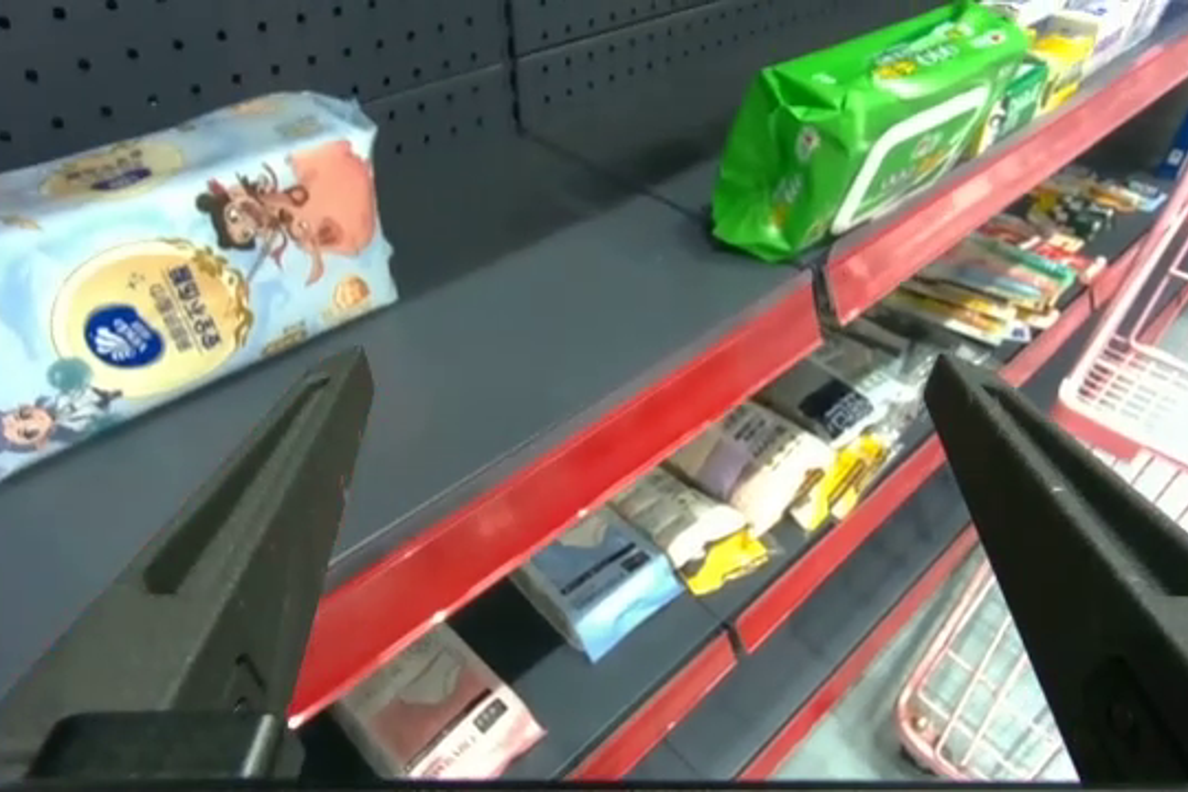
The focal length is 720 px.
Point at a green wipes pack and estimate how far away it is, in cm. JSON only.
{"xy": [878, 122], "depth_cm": 38.0}
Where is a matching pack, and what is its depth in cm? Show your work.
Position in the image: (139, 278)
Edges: (108, 146), (175, 397)
Size in pixels = √((175 - 108)² + (397 - 146)²) = 260 px
Physical size ≈ 12.2 cm
Distance from the camera = focal length · physical size / size in pixels = 720 · 12.2 / 260 = 33.8 cm
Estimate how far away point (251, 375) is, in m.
0.382
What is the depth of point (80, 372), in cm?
32.7
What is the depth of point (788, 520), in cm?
82.2
